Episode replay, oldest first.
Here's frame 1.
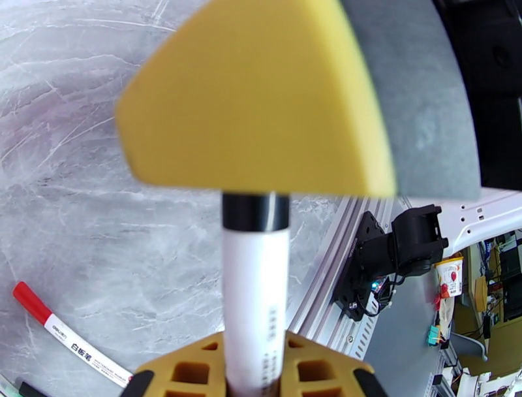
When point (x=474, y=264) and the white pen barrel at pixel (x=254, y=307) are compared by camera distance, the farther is point (x=474, y=264).
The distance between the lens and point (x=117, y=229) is 0.226 m.
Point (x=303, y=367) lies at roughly 0.069 m from the camera.
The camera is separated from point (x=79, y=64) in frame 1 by 0.245 m.
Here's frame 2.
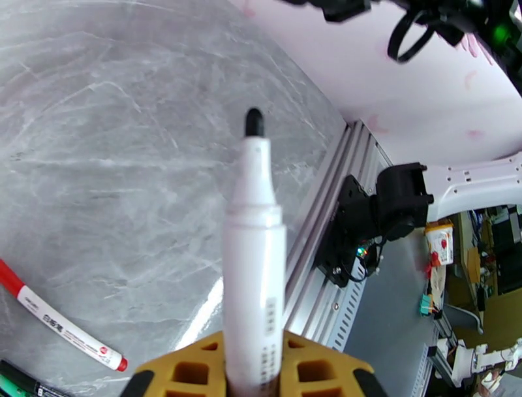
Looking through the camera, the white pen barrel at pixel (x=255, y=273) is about 0.055 m away.
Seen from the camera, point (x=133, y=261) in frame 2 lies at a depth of 0.223 m.
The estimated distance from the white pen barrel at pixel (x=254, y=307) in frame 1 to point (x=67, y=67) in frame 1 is 0.344 m.
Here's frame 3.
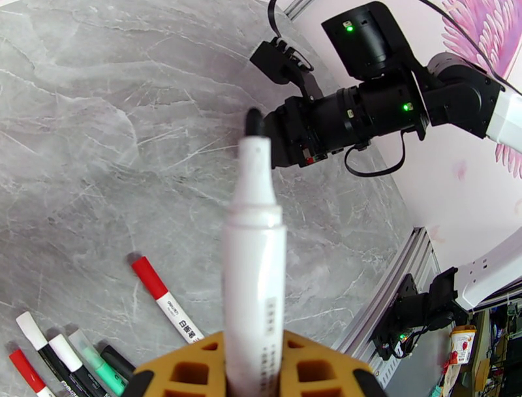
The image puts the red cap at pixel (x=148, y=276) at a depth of 0.220 m.
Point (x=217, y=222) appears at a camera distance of 0.293 m.
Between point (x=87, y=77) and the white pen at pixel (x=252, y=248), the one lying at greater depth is point (x=87, y=77).
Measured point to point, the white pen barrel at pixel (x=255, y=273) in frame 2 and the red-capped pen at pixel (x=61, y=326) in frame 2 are 0.196 m apart.
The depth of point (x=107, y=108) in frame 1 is 0.255 m.
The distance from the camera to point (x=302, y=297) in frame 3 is 0.324 m.
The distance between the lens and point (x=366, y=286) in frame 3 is 0.407 m.
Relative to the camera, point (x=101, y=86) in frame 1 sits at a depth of 0.256 m.
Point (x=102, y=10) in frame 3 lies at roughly 0.286 m from the camera.
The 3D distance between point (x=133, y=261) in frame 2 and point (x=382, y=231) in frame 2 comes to 0.305 m.
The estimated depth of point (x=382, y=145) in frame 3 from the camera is 0.622 m.
